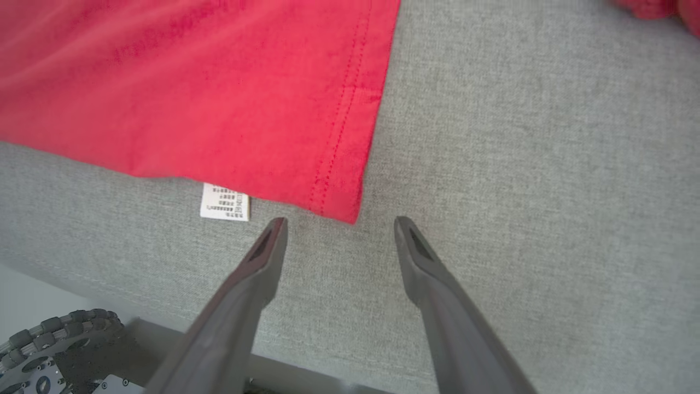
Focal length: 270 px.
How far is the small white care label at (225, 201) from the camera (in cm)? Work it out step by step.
Physical span: about 1.4 cm
Endpoints: (224, 219), (227, 188)
Span in pixels = sqrt((227 - 224)^2 + (219 - 188)^2) = 31 px
Depth = focal length * physical span / span in pixels = 270 * 1.4 / 31 = 12.2 cm
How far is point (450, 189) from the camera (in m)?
0.107
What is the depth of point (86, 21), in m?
0.137
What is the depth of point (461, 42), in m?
0.112
